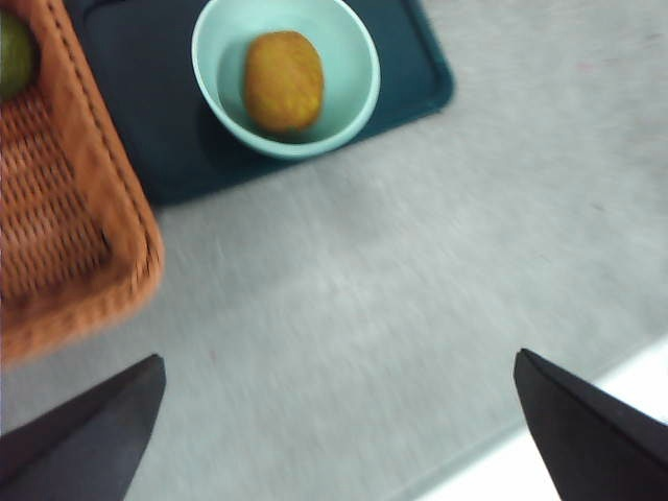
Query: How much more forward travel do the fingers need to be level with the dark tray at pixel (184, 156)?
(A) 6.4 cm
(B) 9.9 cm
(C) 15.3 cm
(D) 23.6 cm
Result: (D) 23.6 cm
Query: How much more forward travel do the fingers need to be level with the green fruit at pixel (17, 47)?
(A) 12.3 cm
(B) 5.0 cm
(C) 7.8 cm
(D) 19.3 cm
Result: (D) 19.3 cm
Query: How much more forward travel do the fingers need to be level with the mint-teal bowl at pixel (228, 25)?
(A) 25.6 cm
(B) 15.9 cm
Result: (A) 25.6 cm
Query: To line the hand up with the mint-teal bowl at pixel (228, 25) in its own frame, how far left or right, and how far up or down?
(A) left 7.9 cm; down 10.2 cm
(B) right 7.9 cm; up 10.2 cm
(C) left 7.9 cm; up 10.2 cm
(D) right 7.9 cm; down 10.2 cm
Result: (C) left 7.9 cm; up 10.2 cm
